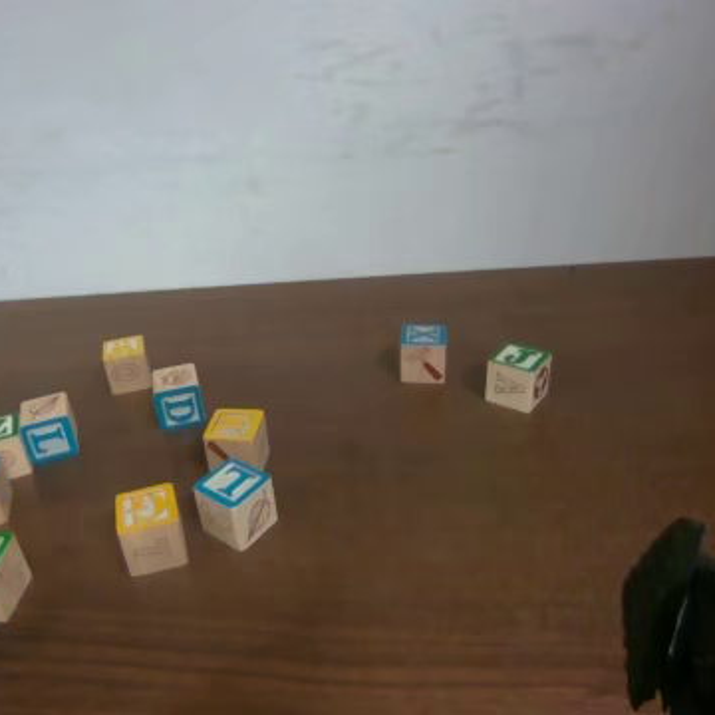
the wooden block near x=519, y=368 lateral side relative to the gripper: Right.
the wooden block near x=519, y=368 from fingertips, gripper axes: 0.154 m right, 0.102 m down and 0.291 m forward.
